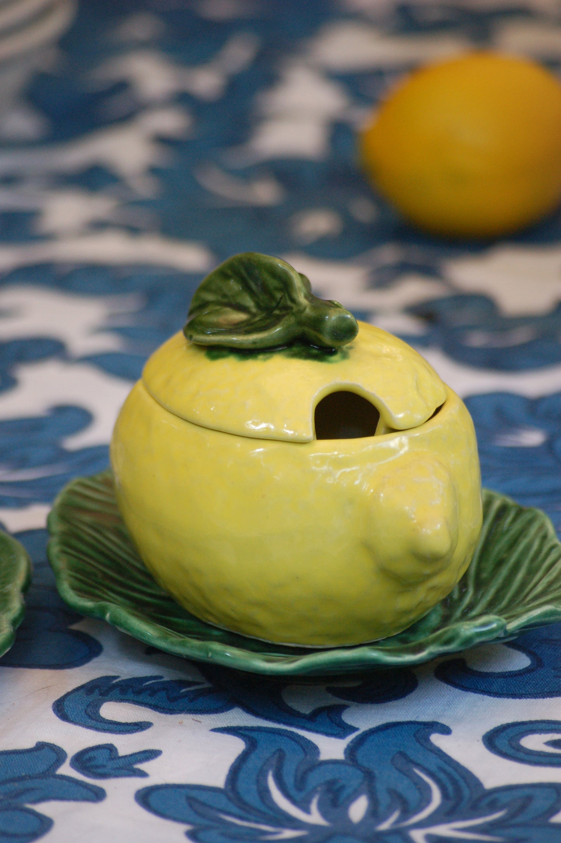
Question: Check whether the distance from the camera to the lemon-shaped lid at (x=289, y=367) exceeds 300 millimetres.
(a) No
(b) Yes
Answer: (b) Yes

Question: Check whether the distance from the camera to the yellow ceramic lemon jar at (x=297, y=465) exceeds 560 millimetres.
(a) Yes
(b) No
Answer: (b) No

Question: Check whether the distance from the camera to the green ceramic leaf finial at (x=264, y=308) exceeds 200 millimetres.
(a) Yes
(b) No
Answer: (a) Yes

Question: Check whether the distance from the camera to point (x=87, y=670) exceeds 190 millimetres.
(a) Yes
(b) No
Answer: (a) Yes

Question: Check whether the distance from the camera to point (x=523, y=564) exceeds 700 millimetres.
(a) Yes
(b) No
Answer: (b) No

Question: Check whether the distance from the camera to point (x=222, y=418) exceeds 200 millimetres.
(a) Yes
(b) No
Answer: (a) Yes

